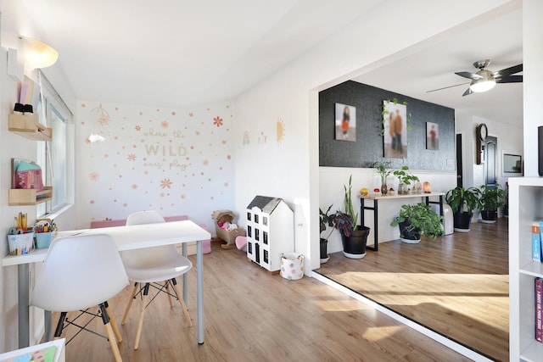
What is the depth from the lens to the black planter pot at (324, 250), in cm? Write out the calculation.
Edge pixels: (323, 238), (325, 263)
Physical span across the line of sight ≈ 29.5 cm
Apparent span = sqrt((325 - 323)^2 + (263 - 238)^2) = 25 px
Focal length ≈ 280 px
Distance from the camera = focal length * physical span / apparent span = 280 * 29.5 / 25 = 330.4 cm
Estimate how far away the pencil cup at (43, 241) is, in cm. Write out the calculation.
Edge pixels: (34, 236), (54, 236)
Physical span across the line of sight ≈ 11.1 cm
Apparent span = 54 - 34 = 20 px
Distance from the camera = focal length * physical span / apparent span = 280 * 11.1 / 20 = 155.4 cm
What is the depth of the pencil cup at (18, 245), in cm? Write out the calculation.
Edge pixels: (8, 243), (33, 243)
Physical span across the line of sight ≈ 13.1 cm
Apparent span = 33 - 8 = 25 px
Distance from the camera = focal length * physical span / apparent span = 280 * 13.1 / 25 = 146.7 cm
